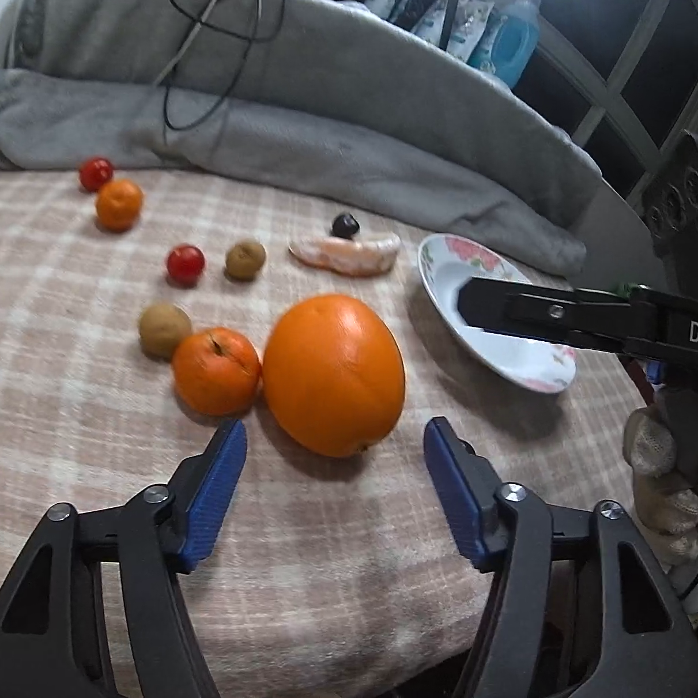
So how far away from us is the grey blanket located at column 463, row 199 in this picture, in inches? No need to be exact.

15 inches

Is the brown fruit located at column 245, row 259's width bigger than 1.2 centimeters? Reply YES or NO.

YES

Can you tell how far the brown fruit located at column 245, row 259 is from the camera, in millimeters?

216 millimeters

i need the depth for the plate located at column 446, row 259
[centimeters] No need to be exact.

31 centimeters

